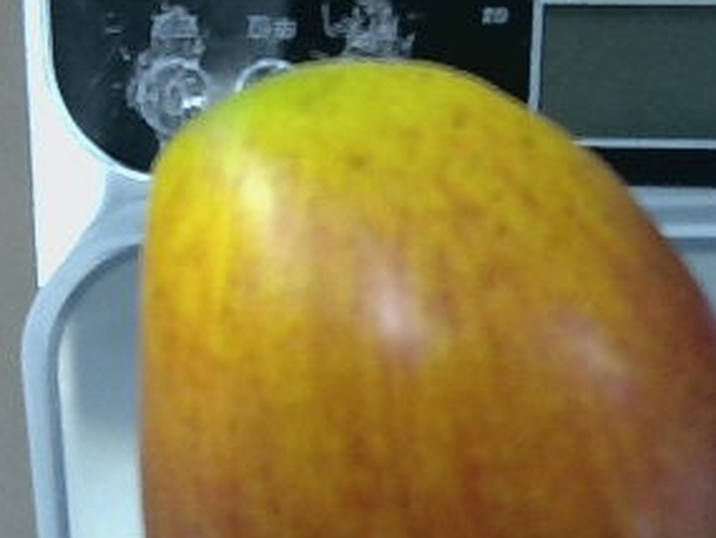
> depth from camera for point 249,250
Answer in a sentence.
Along the camera's viewing axis, point 249,250 is 11.1 centimeters out.
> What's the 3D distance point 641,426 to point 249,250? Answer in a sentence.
As the crow flies, point 641,426 to point 249,250 is 4.0 centimeters.
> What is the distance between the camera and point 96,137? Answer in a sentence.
Along the camera's viewing axis, point 96,137 is 17.6 centimeters out.
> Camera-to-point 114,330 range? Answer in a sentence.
Seen from the camera, point 114,330 lies at a depth of 16.8 centimeters.
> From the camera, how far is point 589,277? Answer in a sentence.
The camera sees point 589,277 at a depth of 11.0 centimeters.
